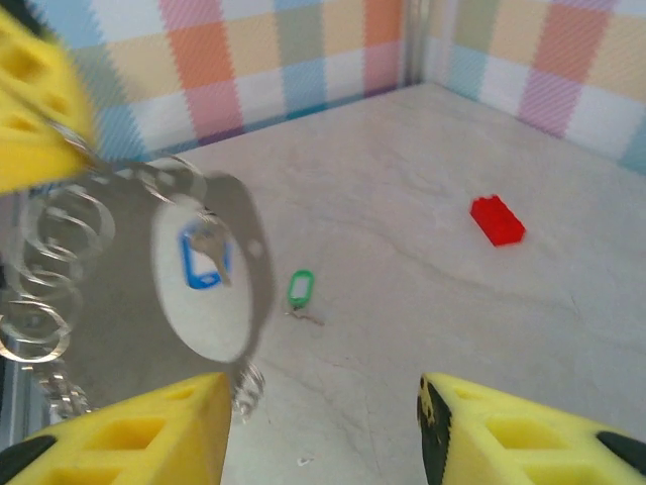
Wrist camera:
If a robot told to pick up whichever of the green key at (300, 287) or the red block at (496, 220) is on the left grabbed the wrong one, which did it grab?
the red block

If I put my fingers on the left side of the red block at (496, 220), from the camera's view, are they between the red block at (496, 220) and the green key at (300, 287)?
yes

